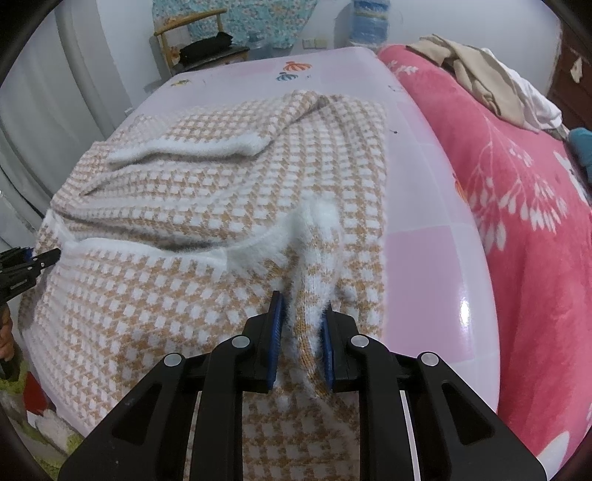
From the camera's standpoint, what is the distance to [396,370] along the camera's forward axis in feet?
0.21

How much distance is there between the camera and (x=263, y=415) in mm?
89

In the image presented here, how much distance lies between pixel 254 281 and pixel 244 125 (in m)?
0.14

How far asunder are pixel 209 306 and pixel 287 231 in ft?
0.20

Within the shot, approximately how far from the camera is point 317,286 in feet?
0.32

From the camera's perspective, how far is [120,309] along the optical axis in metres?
0.10

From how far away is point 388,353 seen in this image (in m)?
0.07

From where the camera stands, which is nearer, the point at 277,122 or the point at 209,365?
the point at 209,365

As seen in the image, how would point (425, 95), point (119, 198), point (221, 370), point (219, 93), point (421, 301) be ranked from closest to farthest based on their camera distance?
point (221, 370), point (421, 301), point (119, 198), point (425, 95), point (219, 93)

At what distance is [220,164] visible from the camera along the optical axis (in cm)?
17.3

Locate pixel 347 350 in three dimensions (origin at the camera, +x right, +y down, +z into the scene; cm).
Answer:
(1.6, 3.9, 7.5)

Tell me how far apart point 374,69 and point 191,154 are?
362 millimetres

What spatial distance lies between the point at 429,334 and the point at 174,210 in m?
0.17

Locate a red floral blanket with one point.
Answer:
[518,184]

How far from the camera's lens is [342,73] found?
0.32 m

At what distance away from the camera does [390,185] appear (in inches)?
6.44

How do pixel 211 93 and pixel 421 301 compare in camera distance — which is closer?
pixel 421 301

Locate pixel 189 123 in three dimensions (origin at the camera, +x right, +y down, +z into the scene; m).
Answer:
(-0.117, -0.123, 0.189)
